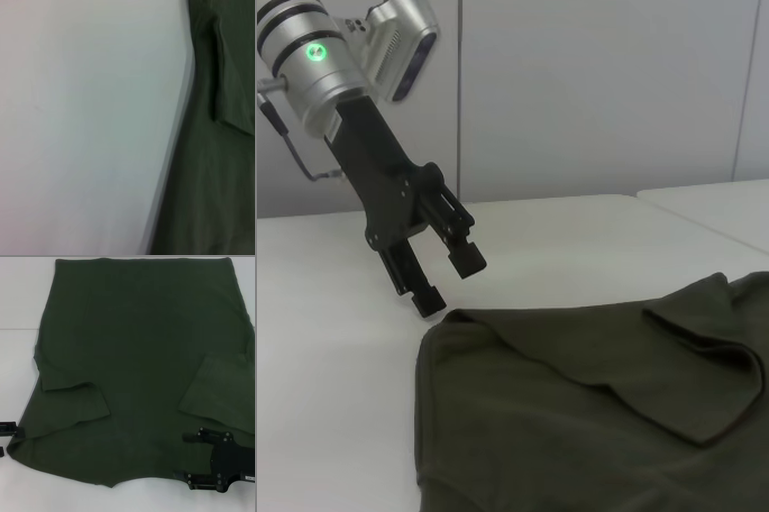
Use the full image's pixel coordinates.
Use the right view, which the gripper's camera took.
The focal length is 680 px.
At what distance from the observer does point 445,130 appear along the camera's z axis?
805mm

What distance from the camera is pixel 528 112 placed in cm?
83.1

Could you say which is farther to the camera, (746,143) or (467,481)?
(746,143)

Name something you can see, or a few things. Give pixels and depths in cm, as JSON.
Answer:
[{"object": "shirt", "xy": [585, 437], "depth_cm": 35.9}, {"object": "wall", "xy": [618, 90], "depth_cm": 85.9}]

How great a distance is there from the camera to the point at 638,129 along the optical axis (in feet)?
2.910

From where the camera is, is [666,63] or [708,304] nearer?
[708,304]

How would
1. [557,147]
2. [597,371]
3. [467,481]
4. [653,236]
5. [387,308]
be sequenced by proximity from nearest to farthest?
1. [467,481]
2. [597,371]
3. [387,308]
4. [653,236]
5. [557,147]

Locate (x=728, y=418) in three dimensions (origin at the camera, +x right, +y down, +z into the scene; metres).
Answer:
(0.119, 0.090, 0.386)

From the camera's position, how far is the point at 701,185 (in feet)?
3.102

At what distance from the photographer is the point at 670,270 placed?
601 mm

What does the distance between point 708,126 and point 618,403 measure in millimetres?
615

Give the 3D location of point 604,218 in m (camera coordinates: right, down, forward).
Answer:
(0.099, -0.041, 0.746)

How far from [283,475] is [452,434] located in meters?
0.085

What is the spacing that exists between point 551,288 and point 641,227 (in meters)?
0.205

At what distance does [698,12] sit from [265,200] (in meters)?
0.566

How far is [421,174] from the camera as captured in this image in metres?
0.425

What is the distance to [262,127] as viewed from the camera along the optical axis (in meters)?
0.730

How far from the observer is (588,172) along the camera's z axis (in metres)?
0.886
